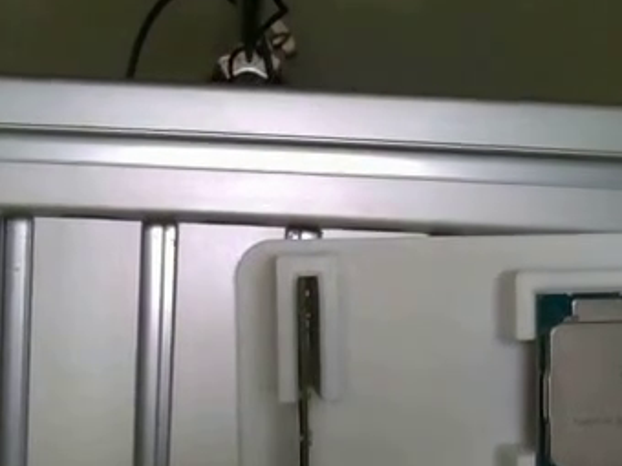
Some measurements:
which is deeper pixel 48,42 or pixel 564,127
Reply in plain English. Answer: In terms of distance to the camera, between pixel 48,42 and pixel 564,127 the larger belongs to pixel 48,42.
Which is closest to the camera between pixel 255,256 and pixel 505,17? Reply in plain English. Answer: Comparing pixel 255,256 with pixel 505,17, the nearer to the camera is pixel 255,256.
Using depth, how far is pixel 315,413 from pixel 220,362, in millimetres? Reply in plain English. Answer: The real-world distance between pixel 315,413 and pixel 220,362 is approximately 30 mm.
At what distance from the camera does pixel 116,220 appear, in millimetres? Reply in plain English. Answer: From the viewpoint of this photo, pixel 116,220 is 197 mm away.
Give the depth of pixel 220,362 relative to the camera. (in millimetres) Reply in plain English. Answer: In camera coordinates, pixel 220,362 has a depth of 196 mm.
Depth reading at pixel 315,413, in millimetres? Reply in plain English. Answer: The distance from the camera to pixel 315,413 is 191 mm.
